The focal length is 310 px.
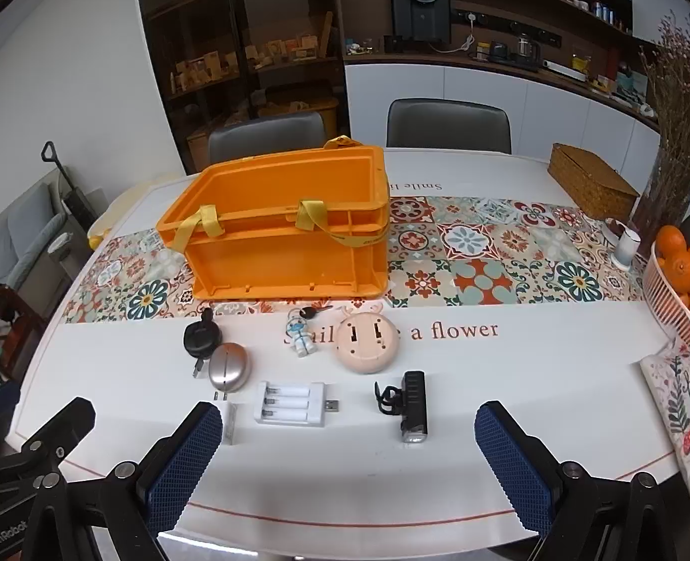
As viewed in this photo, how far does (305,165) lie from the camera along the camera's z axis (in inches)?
18.13

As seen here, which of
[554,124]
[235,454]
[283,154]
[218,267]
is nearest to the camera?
[235,454]

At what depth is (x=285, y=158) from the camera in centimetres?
45.8

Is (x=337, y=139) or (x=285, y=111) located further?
(x=285, y=111)

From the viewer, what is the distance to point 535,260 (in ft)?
1.479

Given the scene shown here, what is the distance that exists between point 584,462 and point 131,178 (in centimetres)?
239.1

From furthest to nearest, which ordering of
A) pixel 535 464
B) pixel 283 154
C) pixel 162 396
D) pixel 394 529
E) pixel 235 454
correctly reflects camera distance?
1. pixel 283 154
2. pixel 162 396
3. pixel 235 454
4. pixel 394 529
5. pixel 535 464

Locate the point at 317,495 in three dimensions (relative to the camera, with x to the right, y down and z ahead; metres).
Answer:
(-0.027, 0.203, 0.242)

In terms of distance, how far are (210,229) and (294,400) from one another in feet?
0.712

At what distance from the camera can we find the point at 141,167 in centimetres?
159.5

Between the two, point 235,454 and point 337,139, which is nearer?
point 235,454

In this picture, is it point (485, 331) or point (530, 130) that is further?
point (530, 130)

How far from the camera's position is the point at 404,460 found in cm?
26.1

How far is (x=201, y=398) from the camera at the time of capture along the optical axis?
1.072 ft

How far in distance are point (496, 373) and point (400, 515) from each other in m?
0.192

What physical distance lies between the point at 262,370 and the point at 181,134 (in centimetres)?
144.6

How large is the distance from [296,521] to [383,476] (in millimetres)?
97

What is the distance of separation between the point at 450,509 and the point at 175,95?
1685mm

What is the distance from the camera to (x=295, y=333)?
0.363 m

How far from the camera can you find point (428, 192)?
0.617 meters

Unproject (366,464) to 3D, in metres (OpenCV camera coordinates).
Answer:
(0.021, 0.178, 0.262)

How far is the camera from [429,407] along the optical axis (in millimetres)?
299

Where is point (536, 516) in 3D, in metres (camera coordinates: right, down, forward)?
(0.054, 0.063, 0.054)
